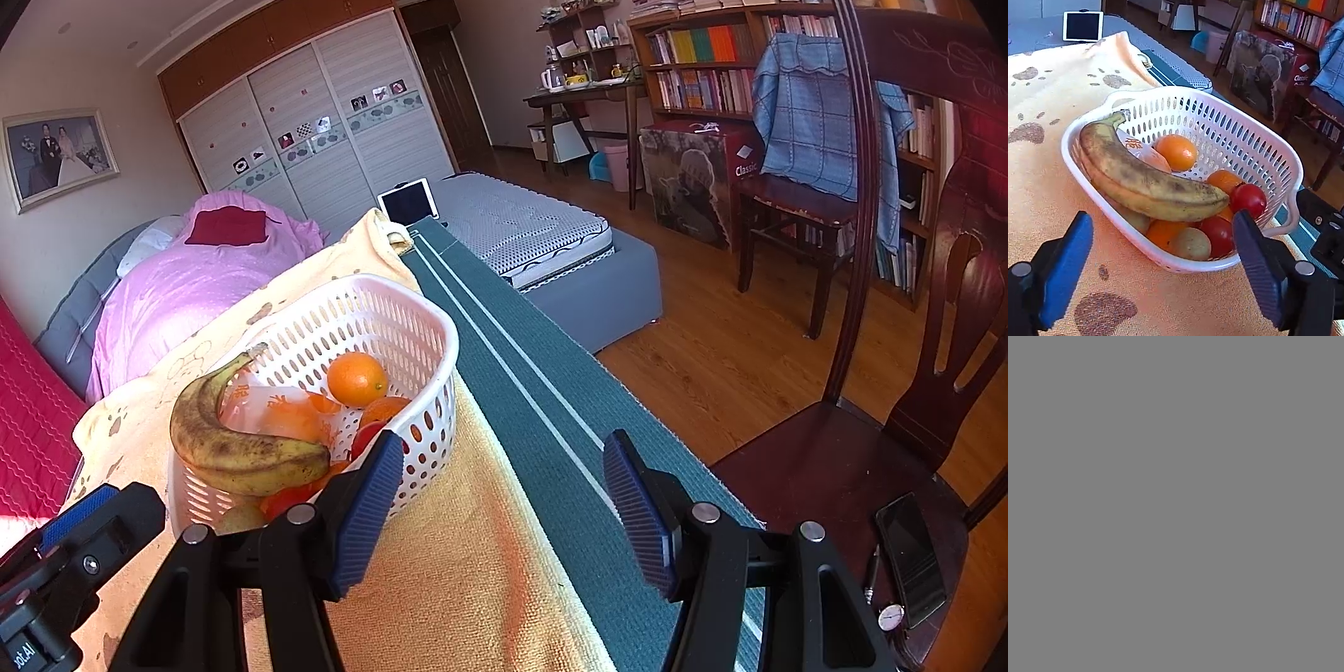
Which is at less depth: point x=1187, y=292 or point x=1309, y=181?

point x=1187, y=292

How big is the depth gap between point x=1336, y=186 and point x=1255, y=191?

118 centimetres

Tell me which of point x=1301, y=281 and point x=1023, y=41 sits nearer to the lens.

point x=1301, y=281

Find the depth of point x=1329, y=104.

125 centimetres

What's the straight distance from point x=1301, y=281 over to point x=1309, y=181?

150 centimetres

